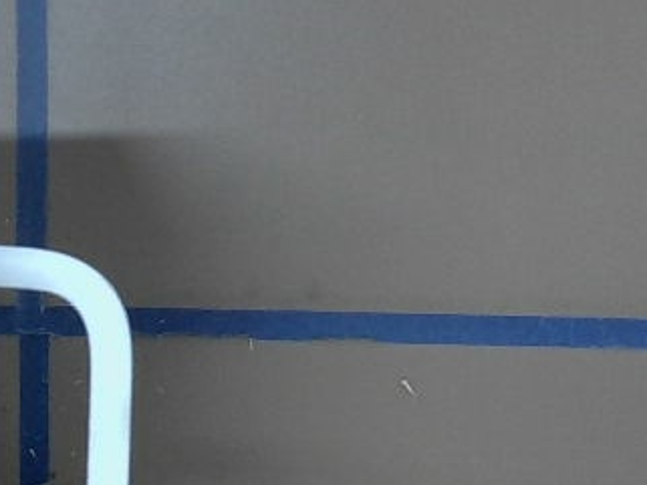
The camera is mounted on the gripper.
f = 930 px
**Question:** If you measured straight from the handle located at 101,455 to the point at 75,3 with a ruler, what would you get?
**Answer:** Approximately 18.3cm.

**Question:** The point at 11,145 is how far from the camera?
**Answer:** Approximately 30.2cm.

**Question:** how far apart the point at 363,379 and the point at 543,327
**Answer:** Approximately 6.0cm.

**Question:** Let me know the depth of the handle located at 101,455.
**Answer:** Approximately 17.2cm.

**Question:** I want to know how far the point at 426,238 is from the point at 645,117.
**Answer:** Approximately 8.0cm.

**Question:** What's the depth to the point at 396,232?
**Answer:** Approximately 30.9cm.

